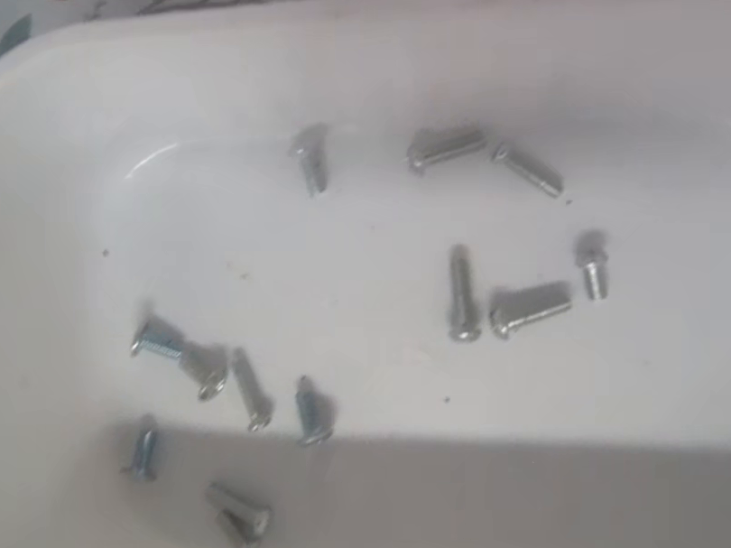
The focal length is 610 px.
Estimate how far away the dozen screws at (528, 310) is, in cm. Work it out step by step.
Actual span ≈ 2.5 cm
Edge pixels: (488, 316), (571, 304)
Span in pixels = sqrt((571 - 488)^2 + (316 - 304)^2) = 84 px
Distance = focal length * actual span / span in pixels = 610 * 2.5 / 84 = 18.2 cm
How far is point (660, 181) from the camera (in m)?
0.177
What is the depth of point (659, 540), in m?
0.181
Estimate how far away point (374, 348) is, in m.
0.194
